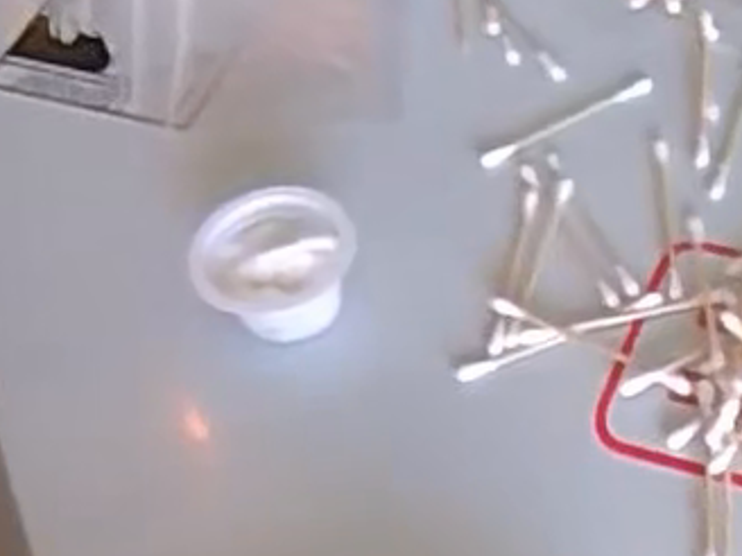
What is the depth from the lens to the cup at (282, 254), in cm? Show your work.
Edges: (187, 253), (356, 253)
Physical size across the line of sight ≈ 5.8 cm
Size in pixels = 356 − 187 = 169 px
Focal length ≈ 1540 px
Depth = focal length × physical size / size in pixels = 1540 × 5.8 / 169 = 52.9 cm
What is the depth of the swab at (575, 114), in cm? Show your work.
Edges: (479, 160), (650, 76)
Physical size across the line of sight ≈ 7.1 cm
Size in pixels = √((650 − 479)² + (160 − 76)²) = 191 px
Depth = focal length × physical size / size in pixels = 1540 × 7.1 / 191 = 57.2 cm
